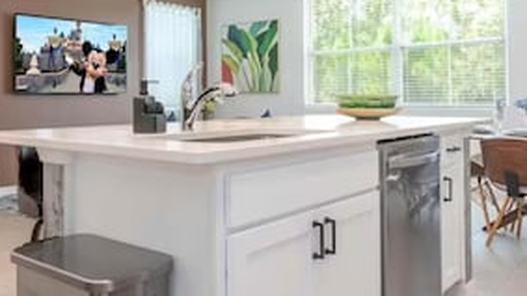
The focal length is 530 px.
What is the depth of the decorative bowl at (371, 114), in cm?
260.2
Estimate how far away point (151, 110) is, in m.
1.931
